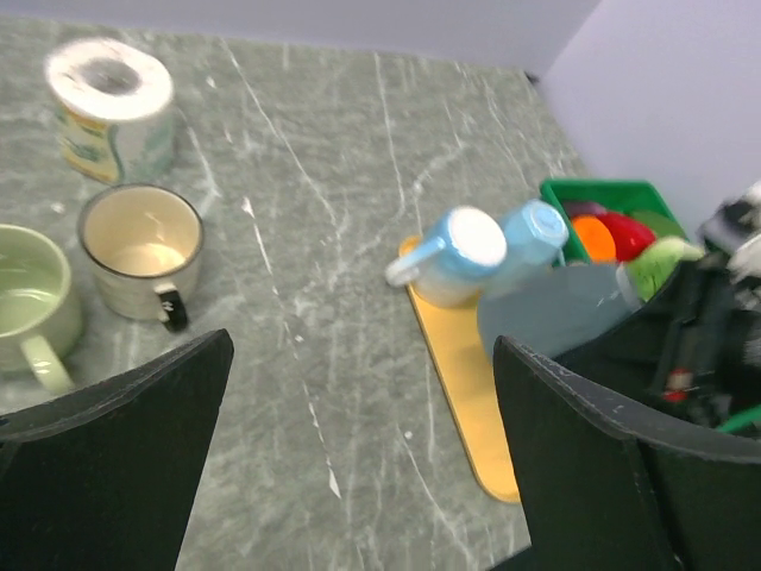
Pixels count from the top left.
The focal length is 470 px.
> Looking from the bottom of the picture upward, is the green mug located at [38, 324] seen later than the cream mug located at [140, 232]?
No.
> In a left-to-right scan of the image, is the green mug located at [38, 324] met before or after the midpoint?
Before.
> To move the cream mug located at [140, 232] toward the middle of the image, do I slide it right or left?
Right.
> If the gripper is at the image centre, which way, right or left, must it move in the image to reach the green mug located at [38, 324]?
Left.
